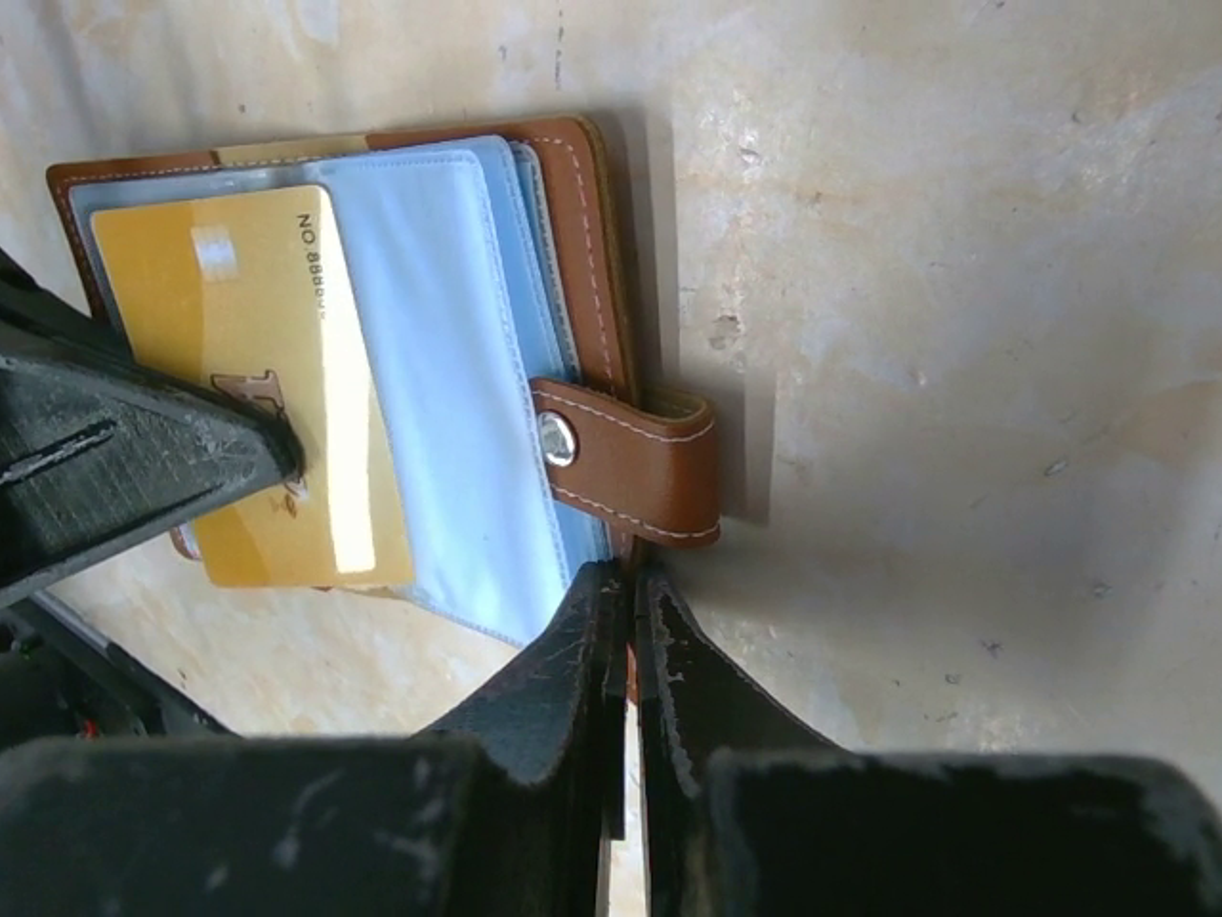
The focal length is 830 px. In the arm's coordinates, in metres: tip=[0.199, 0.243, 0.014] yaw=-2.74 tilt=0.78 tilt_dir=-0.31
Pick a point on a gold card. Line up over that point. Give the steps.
Gold card: pixel (228, 272)
Spot straight below the gripper: (646, 568)
Offset right in the image ≈ -0.085 m
Offset up in the image ≈ 0.048 m
Image right, in the arm's axes = (cos(yaw), sin(yaw)) = (cos(-2.74), sin(-2.74)) = (-0.920, -0.391)
Image up, in the arm's axes = (-sin(yaw), cos(yaw)) = (0.391, -0.920)
Move = offset right · image right + offset up · image up = -0.085 · (-0.920, -0.391) + 0.048 · (0.391, -0.920) = (0.097, -0.011) m
Target = tip + move = (0.199, 0.243) + (0.097, -0.011) = (0.296, 0.232) m
Length of the move = √(0.097² + (-0.011)²) = 0.098 m
Lined up already (within 0.02 m)? 0.098 ≥ 0.02, so no
